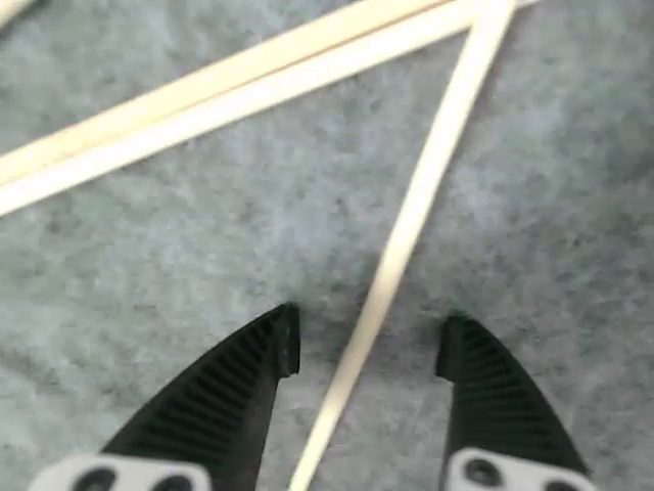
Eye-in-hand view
- the surface at (375, 404) depth (inches): 6
- depth reading for the surface at (507, 178) (inches): 5
- distance from camera to the surface at (487, 91) (inches): 4
- sensor-to-surface at (540, 256) distance (inches): 5
- measured depth of the surface at (391, 306) (inches): 5
- the surface at (95, 209) range from camera (inches): 5
- the surface at (311, 162) observed depth (inches): 5
- the surface at (375, 404)–the surface at (540, 256) distance (inches): 3
